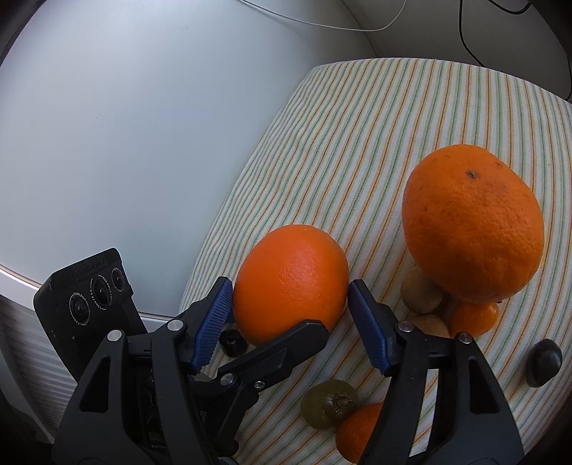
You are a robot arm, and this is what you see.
Taking point x=231, y=335 as the reference, how far behind it is point x=394, y=54 in depth? Answer in a sentence. Answer: Along the optical axis, point x=394, y=54 is offset behind point x=231, y=335 by 14.5 cm.
depth check: point x=338, y=355 beyond point x=265, y=203? Answer: No.
Can you tell me whether point x=406, y=264 or point x=369, y=308 is closer to the camera? Answer in a sentence. Answer: Of the two, point x=406, y=264 and point x=369, y=308, the one nearest the camera is point x=369, y=308.
Does the gap between the lens and point x=424, y=309 exceed 6 cm? Answer: Yes.
How far is point x=265, y=203 from point x=338, y=355? Answer in a sentence. Answer: In the real scene, point x=265, y=203 and point x=338, y=355 are separated by 14.7 cm, point to point.
